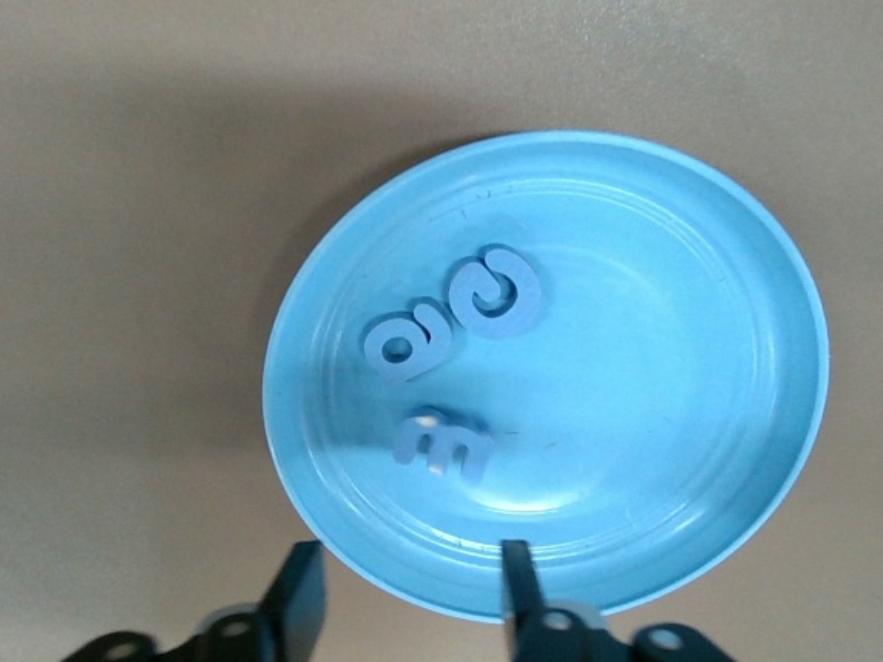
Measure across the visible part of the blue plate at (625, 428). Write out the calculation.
Actual size: about 19.3 cm
Edges: (264, 393), (828, 354)
Size in pixels = sqrt((828 - 264)^2 + (393 - 354)^2) = 565 px
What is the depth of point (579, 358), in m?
0.222
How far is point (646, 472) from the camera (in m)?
0.241
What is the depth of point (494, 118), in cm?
19.3
